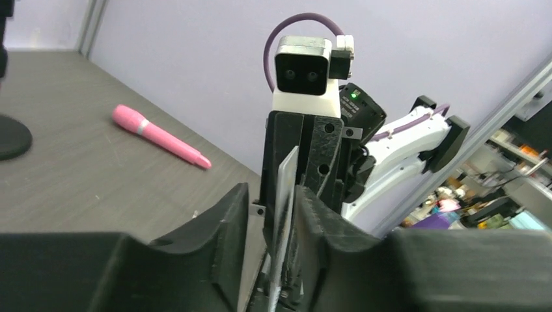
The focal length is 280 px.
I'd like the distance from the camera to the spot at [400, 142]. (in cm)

42.3 centimeters

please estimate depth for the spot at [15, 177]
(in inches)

15.5 inches

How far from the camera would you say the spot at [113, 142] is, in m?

0.569 meters

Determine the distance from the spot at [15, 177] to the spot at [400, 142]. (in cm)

56.1 centimeters

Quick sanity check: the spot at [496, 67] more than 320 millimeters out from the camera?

Yes

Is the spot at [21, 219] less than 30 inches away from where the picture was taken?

Yes

